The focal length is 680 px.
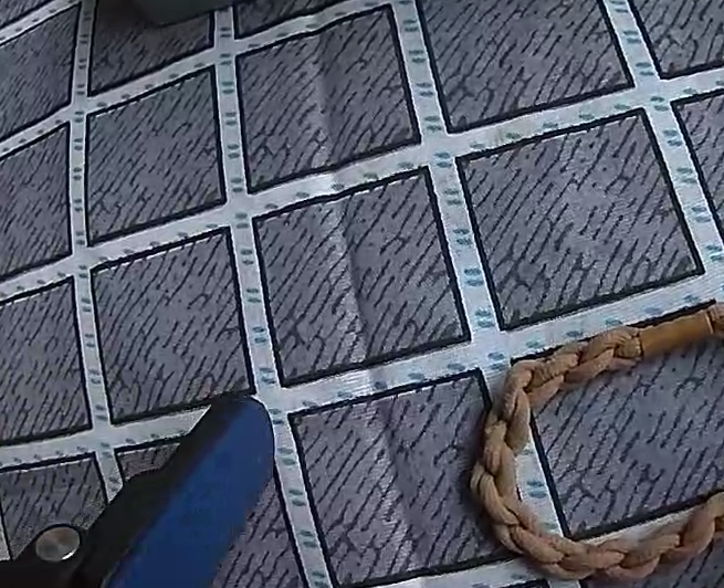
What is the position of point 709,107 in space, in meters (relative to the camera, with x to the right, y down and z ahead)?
(0.065, -0.035, 0.114)

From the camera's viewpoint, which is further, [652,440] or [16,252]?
[16,252]

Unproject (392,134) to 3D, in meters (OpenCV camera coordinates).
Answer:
(0.006, -0.031, 0.132)

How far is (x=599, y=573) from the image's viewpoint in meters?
0.10

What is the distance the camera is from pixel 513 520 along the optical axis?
10.7 centimetres

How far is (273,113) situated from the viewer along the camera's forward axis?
0.14 meters

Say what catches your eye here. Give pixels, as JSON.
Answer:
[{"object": "tan braided bracelet", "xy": [657, 443]}]

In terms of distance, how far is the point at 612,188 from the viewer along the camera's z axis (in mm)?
117

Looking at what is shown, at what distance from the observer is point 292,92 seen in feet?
0.46

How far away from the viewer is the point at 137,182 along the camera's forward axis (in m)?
0.15

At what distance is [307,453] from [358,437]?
0.01 meters

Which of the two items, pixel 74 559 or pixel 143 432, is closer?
pixel 74 559

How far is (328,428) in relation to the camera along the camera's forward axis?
125 millimetres

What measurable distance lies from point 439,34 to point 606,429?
85mm

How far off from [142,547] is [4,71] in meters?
0.15

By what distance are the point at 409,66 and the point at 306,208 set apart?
0.04 metres

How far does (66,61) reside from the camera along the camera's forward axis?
165mm
